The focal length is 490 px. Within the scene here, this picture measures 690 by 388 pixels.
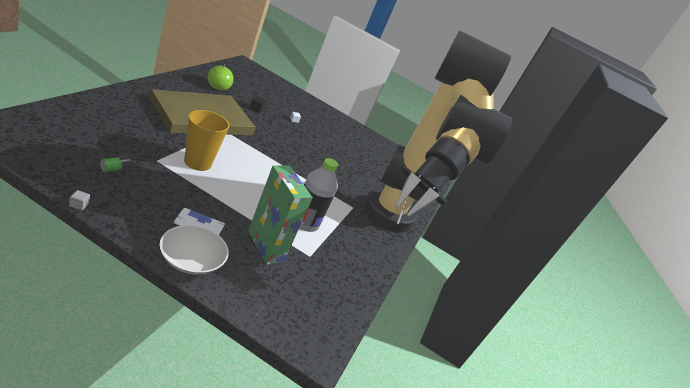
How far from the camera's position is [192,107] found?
1238 mm

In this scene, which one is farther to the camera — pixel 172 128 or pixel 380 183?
pixel 380 183

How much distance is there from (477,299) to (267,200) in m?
1.353

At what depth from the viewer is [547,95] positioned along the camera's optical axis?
2.364m

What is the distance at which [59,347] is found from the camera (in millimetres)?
1557

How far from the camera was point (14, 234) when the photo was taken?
1.831 metres

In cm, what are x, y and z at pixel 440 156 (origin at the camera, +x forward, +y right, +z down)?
(90.7, 17.7, -6.9)

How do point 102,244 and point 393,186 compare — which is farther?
point 393,186

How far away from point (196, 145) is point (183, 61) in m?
1.821

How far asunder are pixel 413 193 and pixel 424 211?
203 millimetres

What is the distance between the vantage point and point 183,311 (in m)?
1.849

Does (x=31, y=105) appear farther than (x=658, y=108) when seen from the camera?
No

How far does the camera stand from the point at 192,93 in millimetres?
1298

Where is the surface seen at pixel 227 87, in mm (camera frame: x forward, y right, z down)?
(1419, -342, -310)

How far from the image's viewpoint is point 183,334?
1.770m

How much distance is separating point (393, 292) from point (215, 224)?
1.596 m

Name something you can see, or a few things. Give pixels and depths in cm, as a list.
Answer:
- box [279,214]: 88.5 cm
- bowl [193,249]: 87.8 cm
- card [199,220]: 95.1 cm
- cup [204,139]: 102.6 cm

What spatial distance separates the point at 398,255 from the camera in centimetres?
111.9
